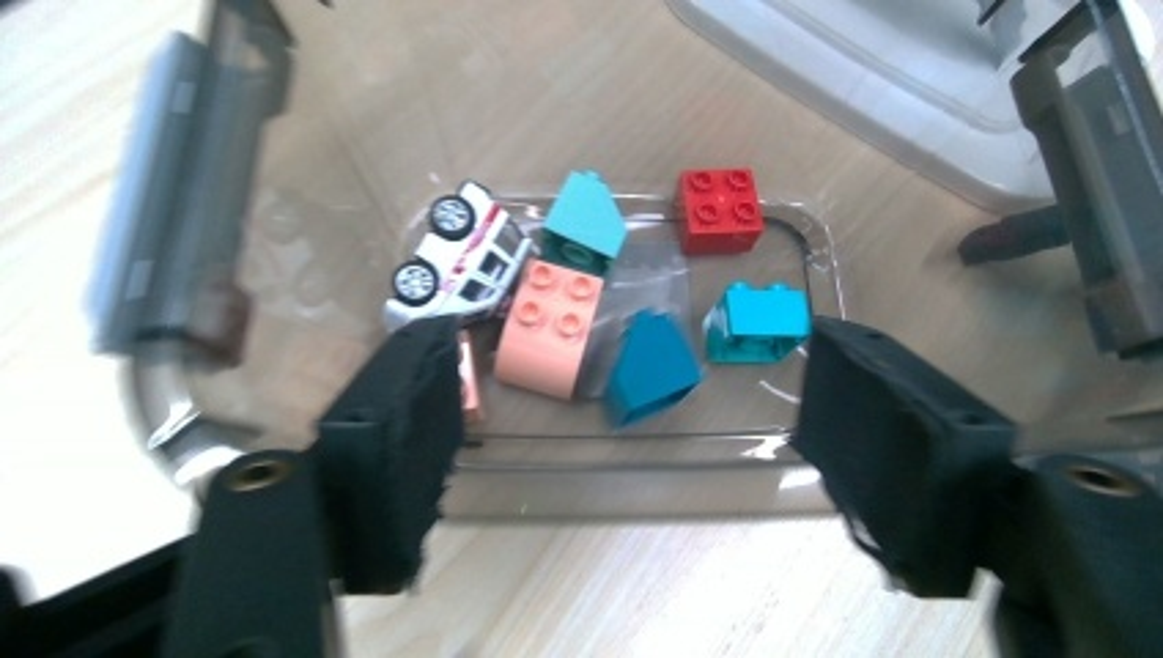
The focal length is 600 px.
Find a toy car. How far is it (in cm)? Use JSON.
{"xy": [456, 256], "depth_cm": 21.8}
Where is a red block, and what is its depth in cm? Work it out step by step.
Position in the image: (720, 209)
Edges: (678, 214), (761, 210)
Apparent size = sqrt((761 - 678)^2 + (214 - 210)^2) = 83 px
Real size: about 3.5 cm
Depth = focal length * real size / apparent size = 600 * 3.5 / 83 = 25.3 cm
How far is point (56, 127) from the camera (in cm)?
27.7
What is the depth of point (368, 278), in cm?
22.4
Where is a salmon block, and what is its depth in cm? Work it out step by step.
Position in the image: (549, 327)
Edges: (530, 390), (564, 266)
Apparent size = sqrt((564 - 530)^2 + (390 - 266)^2) = 129 px
Real size: about 5.1 cm
Depth = focal length * real size / apparent size = 600 * 5.1 / 129 = 23.7 cm
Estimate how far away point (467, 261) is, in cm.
21.9
